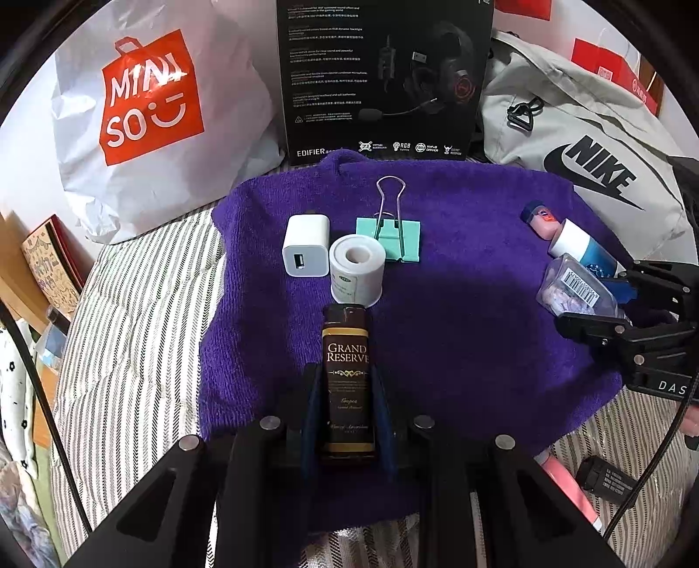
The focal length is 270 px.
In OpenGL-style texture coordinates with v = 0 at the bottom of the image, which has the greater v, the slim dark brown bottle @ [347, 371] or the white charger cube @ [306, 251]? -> The white charger cube
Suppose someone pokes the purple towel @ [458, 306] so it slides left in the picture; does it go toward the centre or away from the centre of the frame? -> Toward the centre
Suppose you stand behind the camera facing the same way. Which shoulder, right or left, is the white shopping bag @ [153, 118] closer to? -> Left
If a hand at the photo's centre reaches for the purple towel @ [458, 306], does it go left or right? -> Right
